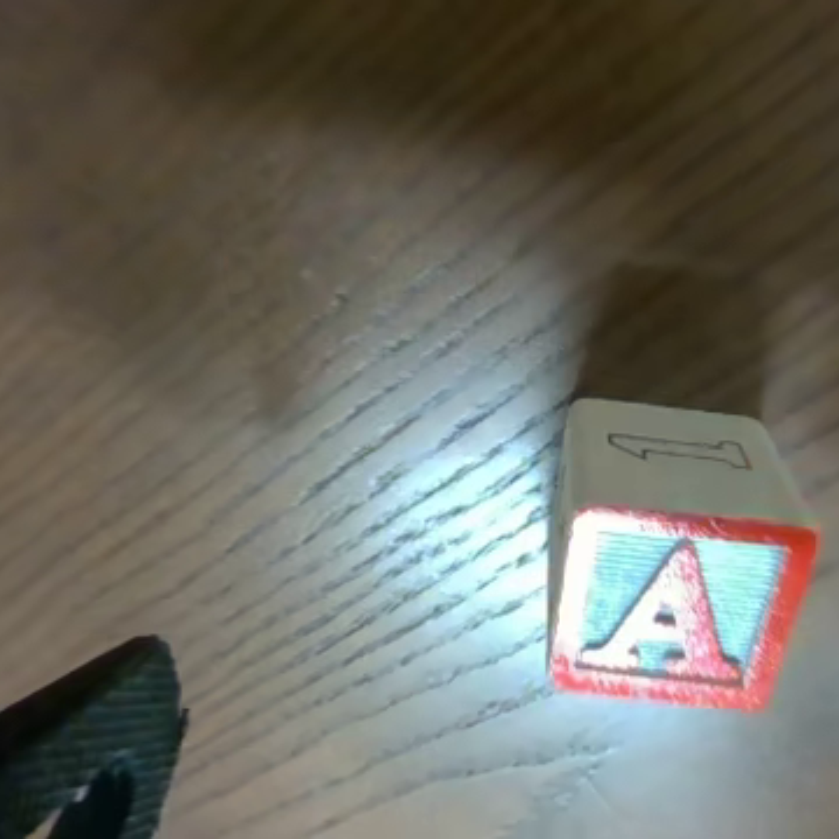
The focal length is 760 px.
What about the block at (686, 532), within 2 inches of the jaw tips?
yes
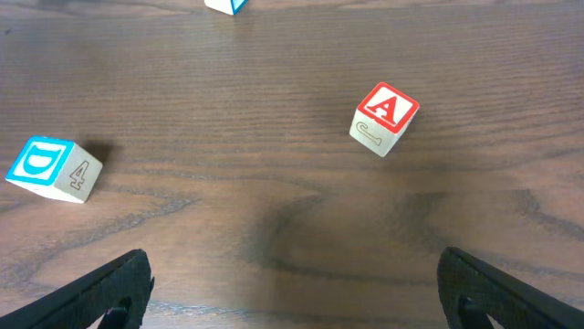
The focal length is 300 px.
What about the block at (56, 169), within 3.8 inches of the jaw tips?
no
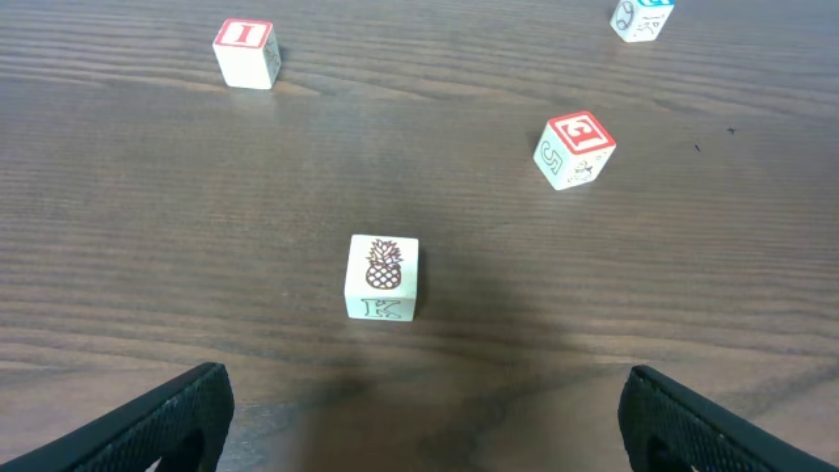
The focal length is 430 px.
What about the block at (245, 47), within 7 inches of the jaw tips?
no
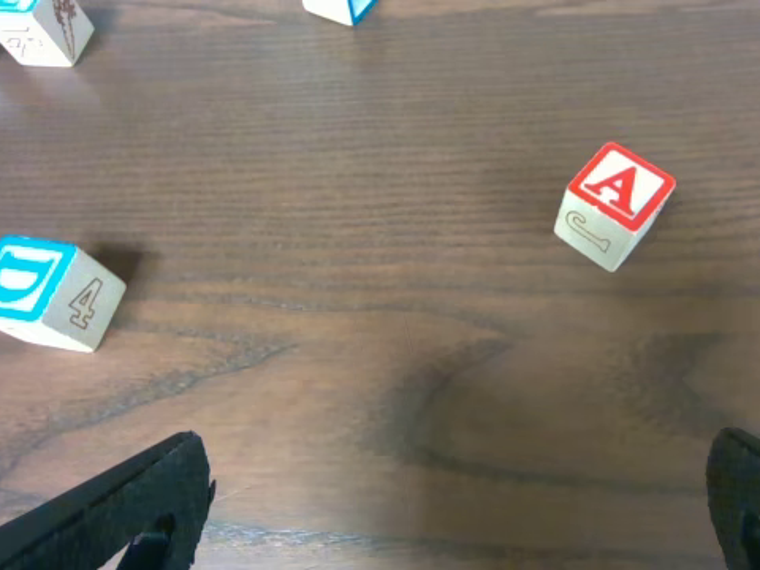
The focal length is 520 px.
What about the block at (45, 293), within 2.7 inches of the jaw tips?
no
